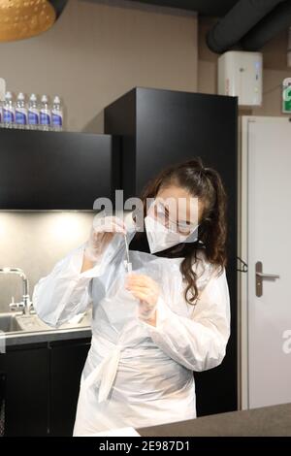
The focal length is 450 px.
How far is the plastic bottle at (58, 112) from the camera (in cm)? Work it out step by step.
Edges: (57, 95), (57, 130)
Real span ≈ 19.1 cm
Apparent span = 130 − 95 = 35 px
Depth = focal length × real span / apparent span = 450 × 19.1 / 35 = 245.6 cm
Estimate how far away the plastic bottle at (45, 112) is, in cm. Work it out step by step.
Edges: (45, 94), (45, 129)
Real span ≈ 19.4 cm
Apparent span = 129 − 94 = 35 px
Depth = focal length × real span / apparent span = 450 × 19.4 / 35 = 249.4 cm
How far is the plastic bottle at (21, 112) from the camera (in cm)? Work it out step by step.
Edges: (21, 92), (21, 127)
Real span ≈ 19.1 cm
Apparent span = 127 − 92 = 35 px
Depth = focal length × real span / apparent span = 450 × 19.1 / 35 = 245.6 cm
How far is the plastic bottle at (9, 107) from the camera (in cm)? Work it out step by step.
Edges: (8, 91), (8, 127)
Real span ≈ 19.3 cm
Apparent span = 127 − 91 = 36 px
Depth = focal length × real span / apparent span = 450 × 19.3 / 36 = 241.2 cm
